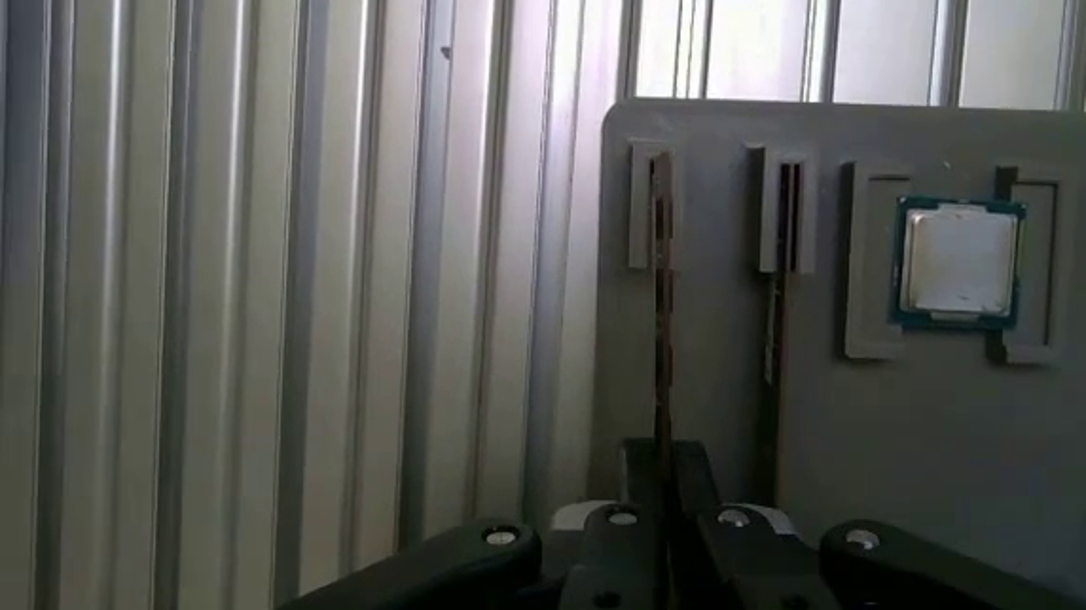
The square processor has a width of 35 mm.
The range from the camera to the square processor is 213 mm.
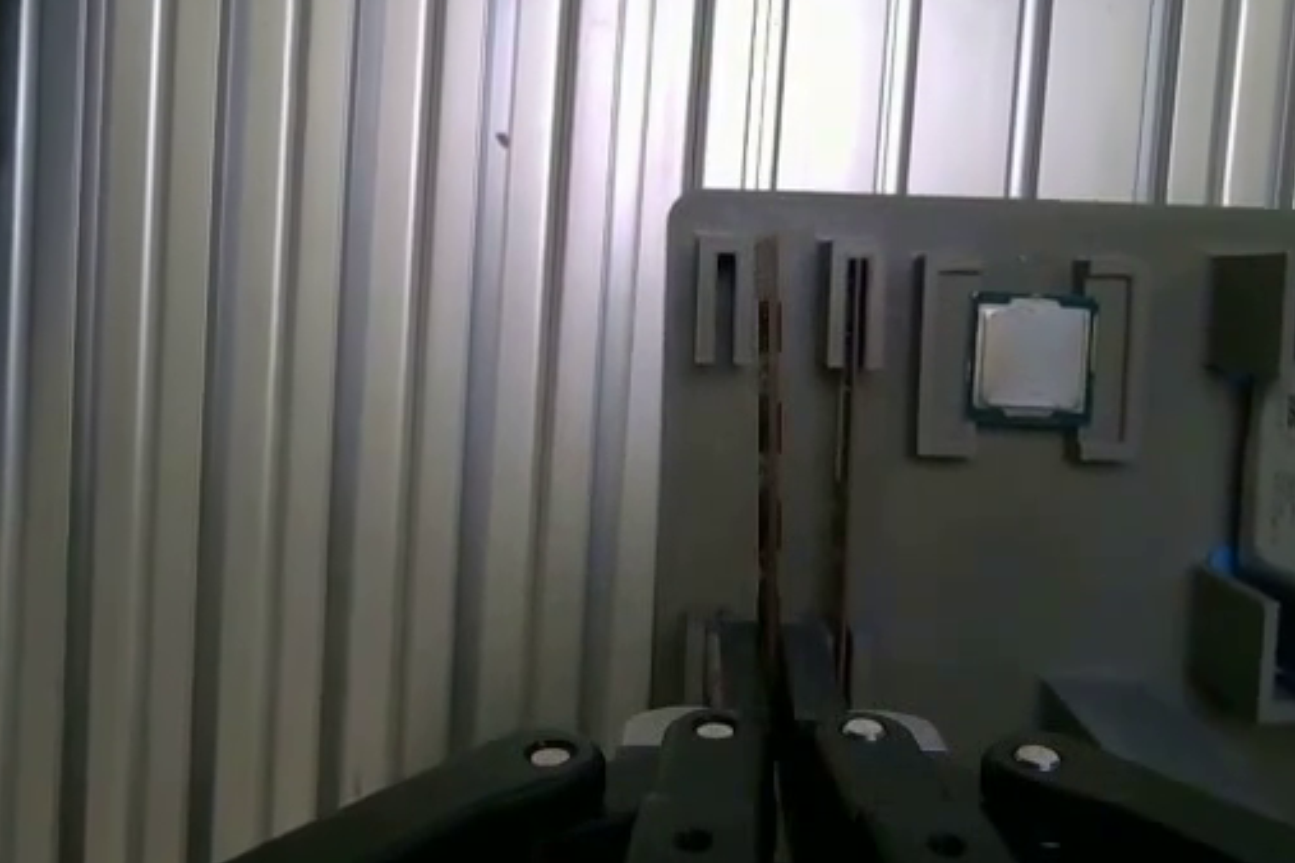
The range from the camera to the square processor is 284 mm.
